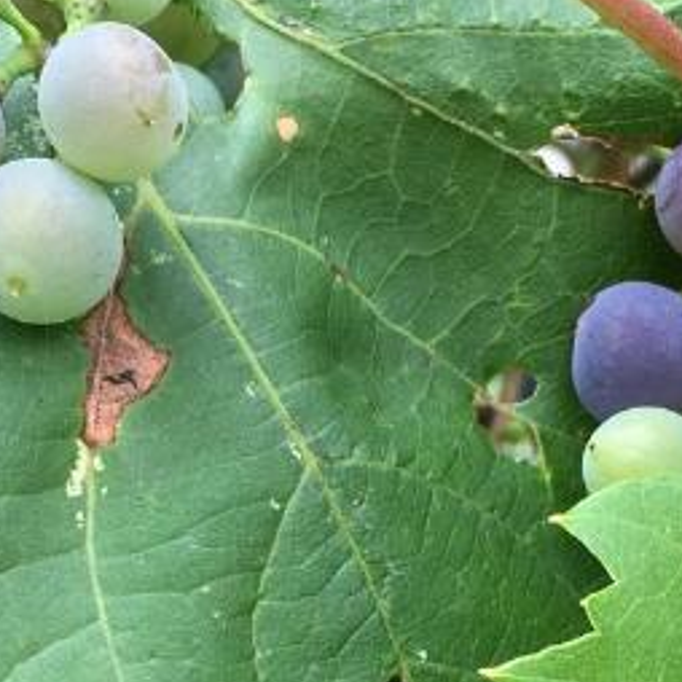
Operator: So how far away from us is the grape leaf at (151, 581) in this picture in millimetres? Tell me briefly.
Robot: From the viewpoint of this photo, the grape leaf at (151, 581) is 220 mm away.
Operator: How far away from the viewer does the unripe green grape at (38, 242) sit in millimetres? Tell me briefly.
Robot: From the viewpoint of this photo, the unripe green grape at (38, 242) is 211 mm away.
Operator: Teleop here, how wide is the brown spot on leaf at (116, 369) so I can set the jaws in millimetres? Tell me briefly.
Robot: The real-world width of the brown spot on leaf at (116, 369) is close to 5 mm.
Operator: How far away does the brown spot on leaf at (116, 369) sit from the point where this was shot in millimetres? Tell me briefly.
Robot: The brown spot on leaf at (116, 369) lies at roughly 223 mm from the camera.
